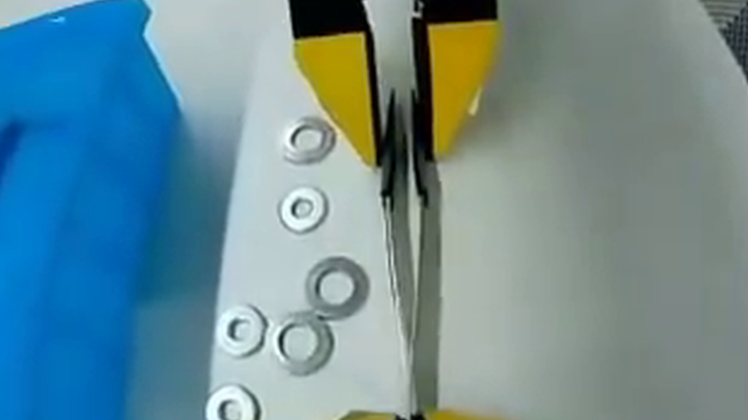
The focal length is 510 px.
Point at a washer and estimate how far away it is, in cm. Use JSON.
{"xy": [339, 266], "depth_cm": 15.1}
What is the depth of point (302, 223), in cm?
15.9
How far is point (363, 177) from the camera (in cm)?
16.8
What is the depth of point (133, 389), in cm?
13.2
